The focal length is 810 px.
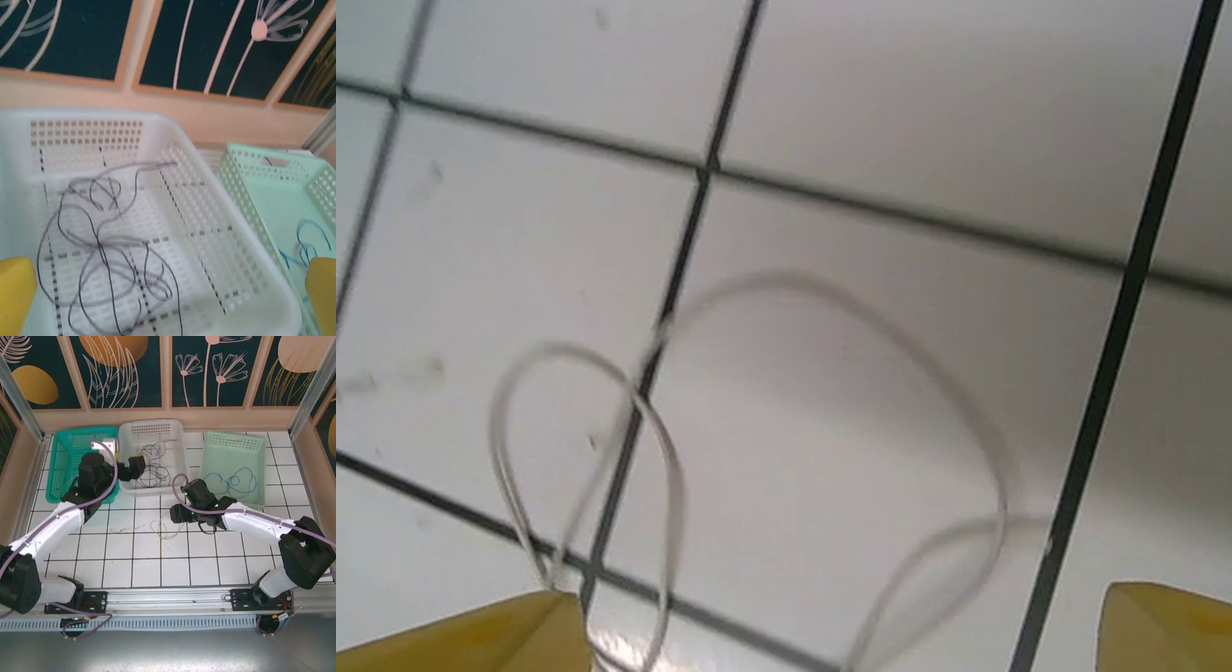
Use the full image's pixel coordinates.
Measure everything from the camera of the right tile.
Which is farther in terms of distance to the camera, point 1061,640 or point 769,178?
point 769,178

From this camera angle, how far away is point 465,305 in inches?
8.50

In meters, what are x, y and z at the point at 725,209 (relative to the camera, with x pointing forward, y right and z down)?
(0.192, -0.014, -0.030)

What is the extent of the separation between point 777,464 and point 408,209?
0.417ft

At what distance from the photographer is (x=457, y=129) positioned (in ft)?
0.73

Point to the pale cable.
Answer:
[784, 281]

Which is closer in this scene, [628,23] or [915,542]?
[915,542]

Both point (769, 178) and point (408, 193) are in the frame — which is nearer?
point (769, 178)

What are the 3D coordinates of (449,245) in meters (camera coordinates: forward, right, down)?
(0.219, -0.089, -0.024)

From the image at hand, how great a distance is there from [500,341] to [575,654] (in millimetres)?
133

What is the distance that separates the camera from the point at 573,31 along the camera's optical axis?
0.21 meters

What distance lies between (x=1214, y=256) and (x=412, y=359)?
197 millimetres

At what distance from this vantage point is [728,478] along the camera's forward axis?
0.612 ft

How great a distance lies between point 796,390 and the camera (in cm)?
18.3

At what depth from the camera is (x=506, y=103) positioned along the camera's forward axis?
216 millimetres

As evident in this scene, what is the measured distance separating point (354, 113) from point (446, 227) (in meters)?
0.05

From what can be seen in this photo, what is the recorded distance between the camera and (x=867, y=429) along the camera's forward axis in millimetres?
176

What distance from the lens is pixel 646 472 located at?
19.4 centimetres
